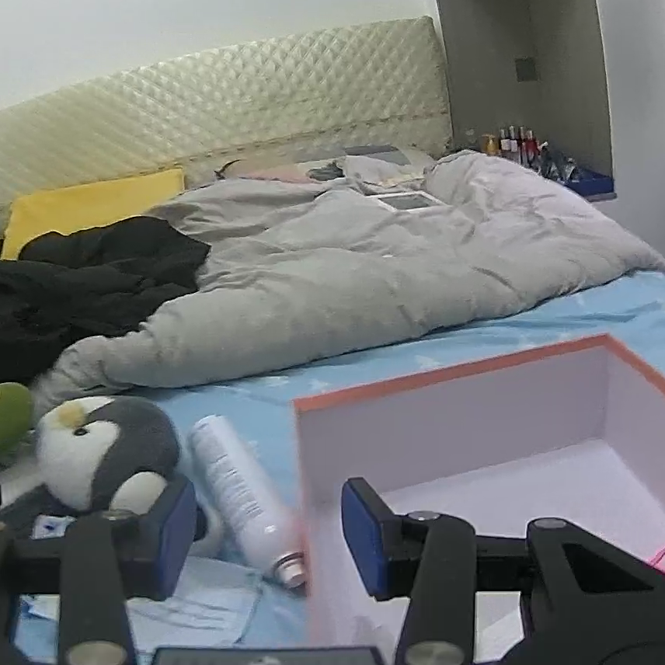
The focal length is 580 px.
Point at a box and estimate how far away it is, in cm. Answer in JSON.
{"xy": [575, 431], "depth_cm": 50.3}
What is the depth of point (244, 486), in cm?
49.6
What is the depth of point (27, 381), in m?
0.758
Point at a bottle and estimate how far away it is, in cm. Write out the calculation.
Pixel: (259, 519)
Edge pixels: (224, 518), (277, 490)
Apparent size = sqrt((277 - 224)**2 + (518 - 490)**2) = 60 px
Real size ~ 5.2 cm
Distance = focal length * real size / apparent size = 580 * 5.2 / 60 = 50.3 cm
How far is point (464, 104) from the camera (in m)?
1.867
